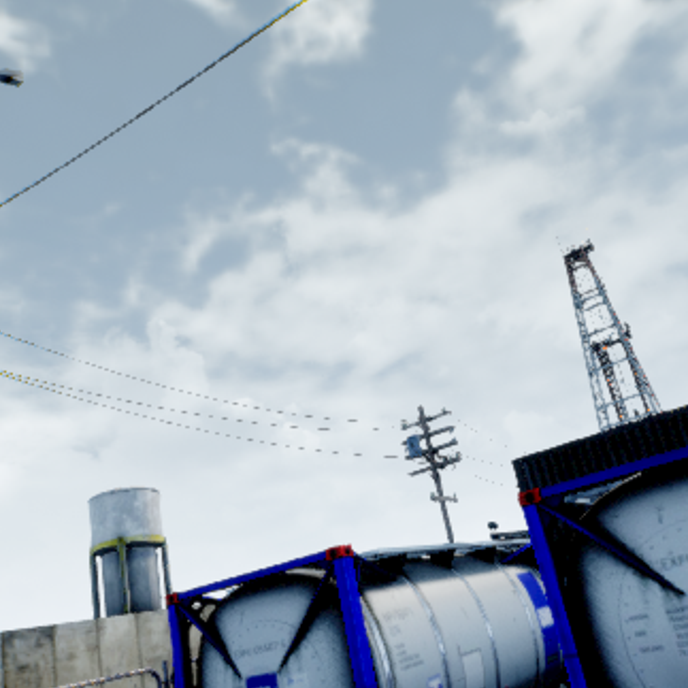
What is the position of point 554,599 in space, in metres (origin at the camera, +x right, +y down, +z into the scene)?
(1.96, 2.40, 6.07)

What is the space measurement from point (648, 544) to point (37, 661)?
1534 cm

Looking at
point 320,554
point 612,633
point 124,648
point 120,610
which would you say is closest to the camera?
point 612,633

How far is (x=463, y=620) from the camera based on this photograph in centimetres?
924

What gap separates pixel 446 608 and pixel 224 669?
3025 mm

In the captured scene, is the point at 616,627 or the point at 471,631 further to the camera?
the point at 471,631

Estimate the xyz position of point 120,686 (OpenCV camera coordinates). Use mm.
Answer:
(-5724, 8943, 17317)

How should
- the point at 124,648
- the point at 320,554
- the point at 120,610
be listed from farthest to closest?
the point at 120,610
the point at 124,648
the point at 320,554

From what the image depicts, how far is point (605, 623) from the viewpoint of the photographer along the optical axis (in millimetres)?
5883

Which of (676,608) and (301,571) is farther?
(301,571)

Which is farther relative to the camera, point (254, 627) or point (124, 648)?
point (124, 648)

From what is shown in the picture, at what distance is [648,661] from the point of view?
5549mm

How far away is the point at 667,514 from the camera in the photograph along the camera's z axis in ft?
19.0

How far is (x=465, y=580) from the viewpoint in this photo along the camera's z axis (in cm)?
1010

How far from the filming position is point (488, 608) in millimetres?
10016

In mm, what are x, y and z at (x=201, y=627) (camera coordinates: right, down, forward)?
(-1801, 3667, 8573)

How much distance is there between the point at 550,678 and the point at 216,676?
20.0 ft

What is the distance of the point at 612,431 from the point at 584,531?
1498 centimetres

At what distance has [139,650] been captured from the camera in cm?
1816

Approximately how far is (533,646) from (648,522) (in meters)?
5.89

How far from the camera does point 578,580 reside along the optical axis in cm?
618

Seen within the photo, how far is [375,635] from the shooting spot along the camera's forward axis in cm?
759

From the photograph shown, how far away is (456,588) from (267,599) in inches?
119
